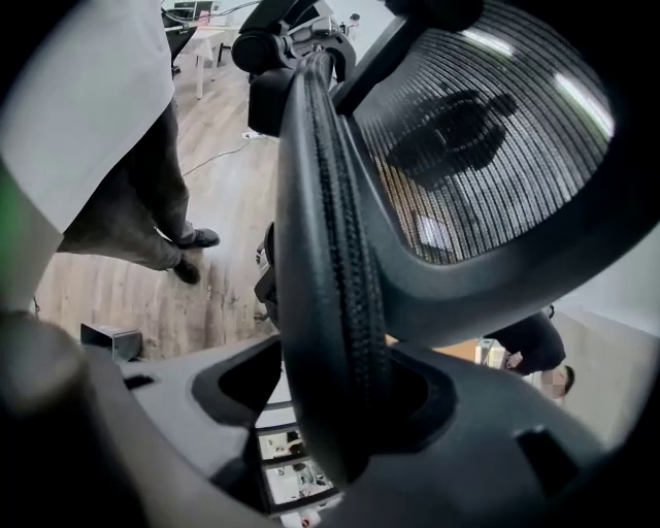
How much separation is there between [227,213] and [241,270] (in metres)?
0.419

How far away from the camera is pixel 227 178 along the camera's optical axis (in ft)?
3.288

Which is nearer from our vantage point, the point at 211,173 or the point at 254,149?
the point at 211,173

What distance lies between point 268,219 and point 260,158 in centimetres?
62.5

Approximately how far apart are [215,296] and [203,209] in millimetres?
596

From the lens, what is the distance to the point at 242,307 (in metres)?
0.887

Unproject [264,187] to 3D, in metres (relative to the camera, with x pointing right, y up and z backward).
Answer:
(-0.474, 0.610, -1.132)

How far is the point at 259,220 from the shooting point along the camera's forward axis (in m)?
1.060

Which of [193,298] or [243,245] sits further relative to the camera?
[243,245]

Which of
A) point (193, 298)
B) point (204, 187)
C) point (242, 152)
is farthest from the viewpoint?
point (242, 152)

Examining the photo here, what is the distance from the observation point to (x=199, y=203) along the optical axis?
87.6cm

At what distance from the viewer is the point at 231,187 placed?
1.006 m

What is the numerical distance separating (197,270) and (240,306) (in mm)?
353

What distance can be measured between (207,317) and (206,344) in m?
0.169

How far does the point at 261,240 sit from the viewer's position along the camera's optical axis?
1.038m

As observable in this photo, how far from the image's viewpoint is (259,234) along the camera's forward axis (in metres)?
1.039

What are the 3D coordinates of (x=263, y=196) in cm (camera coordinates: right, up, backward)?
(-46.8, 52.0, -111.3)

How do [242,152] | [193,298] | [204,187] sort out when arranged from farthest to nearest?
[242,152], [204,187], [193,298]

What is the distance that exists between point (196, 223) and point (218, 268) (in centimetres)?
35.2

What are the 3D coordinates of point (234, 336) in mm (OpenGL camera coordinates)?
(-542, -448, -822)

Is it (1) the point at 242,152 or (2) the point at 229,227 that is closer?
(2) the point at 229,227

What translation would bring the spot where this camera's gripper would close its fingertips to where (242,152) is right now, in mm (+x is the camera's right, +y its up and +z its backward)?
(-701, 1029, -997)

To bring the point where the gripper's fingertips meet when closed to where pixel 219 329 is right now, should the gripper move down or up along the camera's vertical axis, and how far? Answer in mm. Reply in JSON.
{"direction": "down", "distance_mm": 344}

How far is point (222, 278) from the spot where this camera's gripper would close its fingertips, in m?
0.985

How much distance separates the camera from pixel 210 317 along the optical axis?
0.784 m

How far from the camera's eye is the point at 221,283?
859 mm
